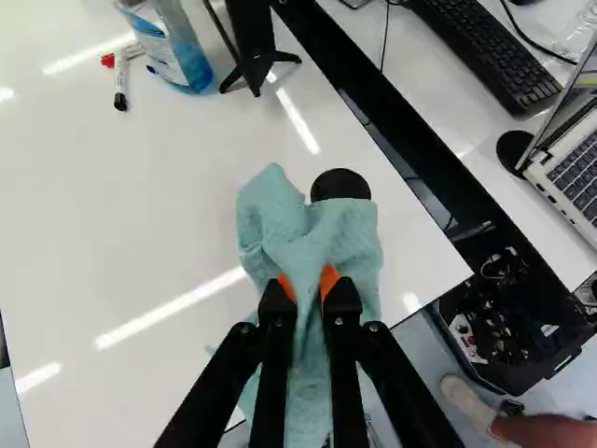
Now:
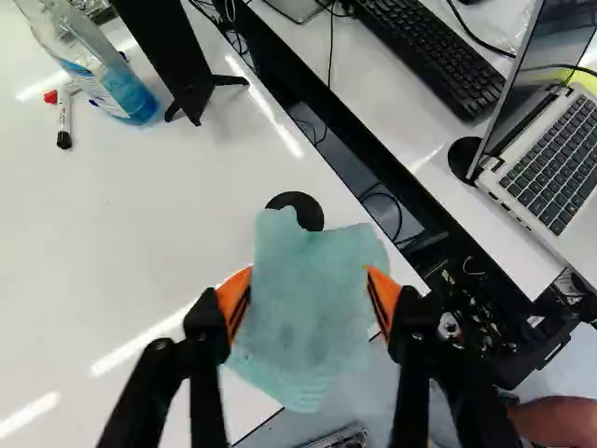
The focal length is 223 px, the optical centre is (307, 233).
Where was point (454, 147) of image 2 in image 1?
[502, 139]
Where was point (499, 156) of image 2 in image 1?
[547, 150]
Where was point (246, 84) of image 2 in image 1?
[299, 63]
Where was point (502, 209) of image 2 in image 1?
[548, 201]
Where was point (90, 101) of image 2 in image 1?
[148, 67]
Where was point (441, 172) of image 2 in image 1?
[489, 161]
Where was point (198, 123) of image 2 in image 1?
[257, 94]
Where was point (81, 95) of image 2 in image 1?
[139, 60]
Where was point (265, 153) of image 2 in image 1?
[316, 130]
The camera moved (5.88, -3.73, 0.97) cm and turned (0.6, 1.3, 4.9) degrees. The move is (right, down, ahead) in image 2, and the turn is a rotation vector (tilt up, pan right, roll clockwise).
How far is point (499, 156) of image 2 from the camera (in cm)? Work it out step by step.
In image 1: (547, 150)
Lens distortion: too large to triangulate
Depth ~ 32.3 cm
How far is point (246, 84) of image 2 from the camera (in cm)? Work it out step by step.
In image 1: (299, 63)
Lens distortion: small
With the camera's turn undone = (299, 63) rotated by (-0.6, -1.3, -4.9) degrees = (280, 68)
Parallax in x = 280 - 246 = 34 px
Pixels from centre = 280 - 307 = -27 px
Depth = (focal length * move right - pixels from centre * move ahead) / parallax = (223 * 5.88 - (-27) * 0.97) / 34 = (1311.24 - (-26.19)) / 34 = 1337.43 / 34 = 39.3 cm
